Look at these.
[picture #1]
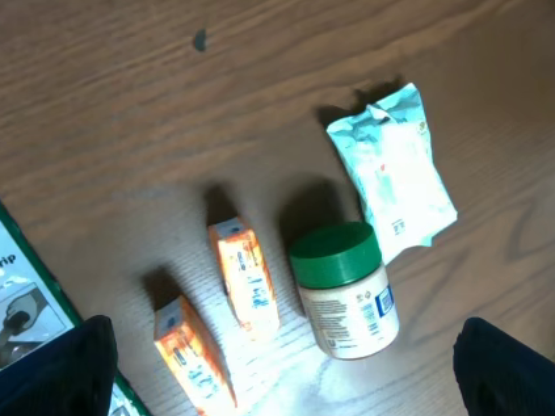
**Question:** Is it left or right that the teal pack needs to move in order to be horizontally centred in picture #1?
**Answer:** left

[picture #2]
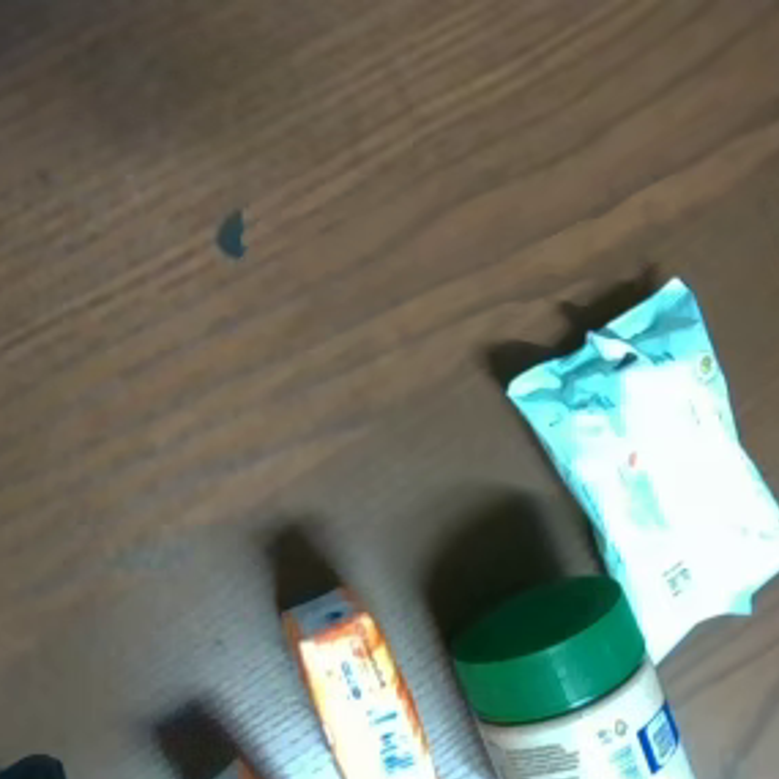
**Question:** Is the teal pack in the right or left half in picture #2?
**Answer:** right

